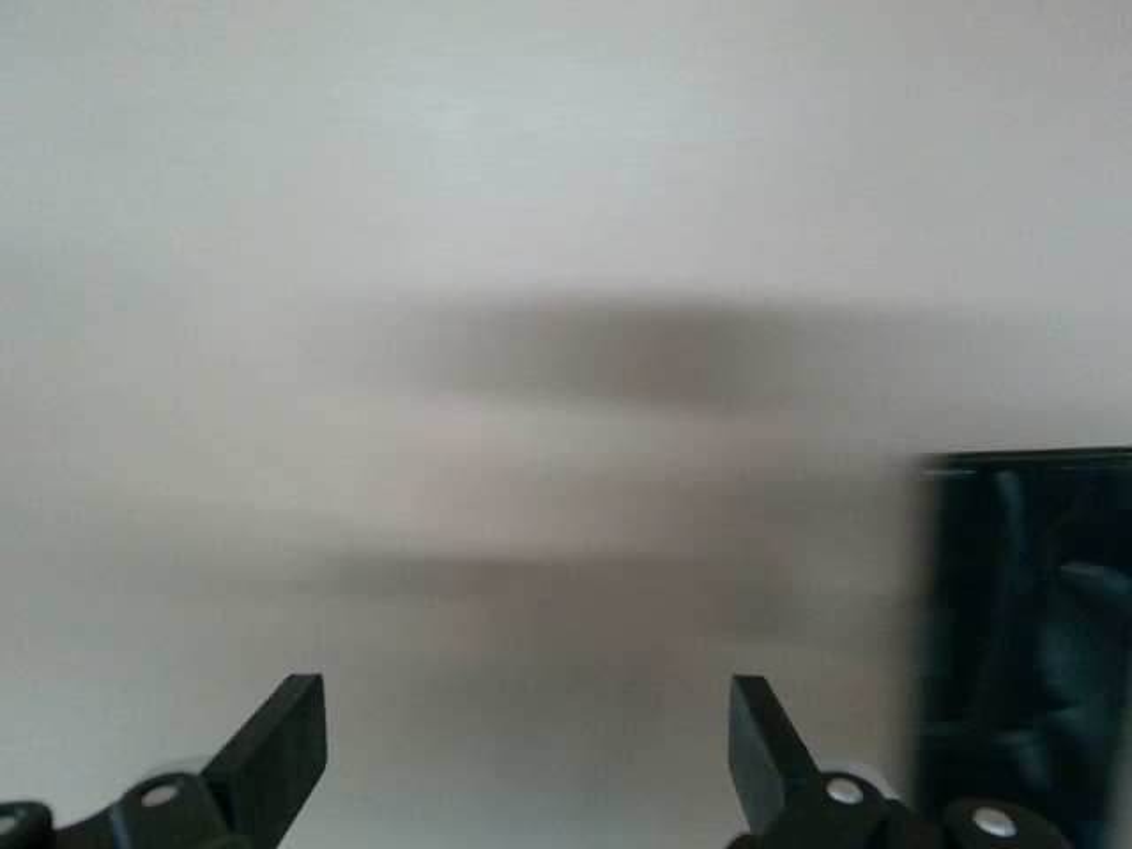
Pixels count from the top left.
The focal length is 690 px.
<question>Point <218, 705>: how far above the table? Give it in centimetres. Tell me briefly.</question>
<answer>It's 0.0 centimetres up.</answer>
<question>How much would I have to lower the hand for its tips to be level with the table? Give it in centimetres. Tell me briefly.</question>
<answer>The drop is 7.1 centimetres.</answer>
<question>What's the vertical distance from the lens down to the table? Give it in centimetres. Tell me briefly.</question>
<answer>It's 20.9 centimetres up.</answer>
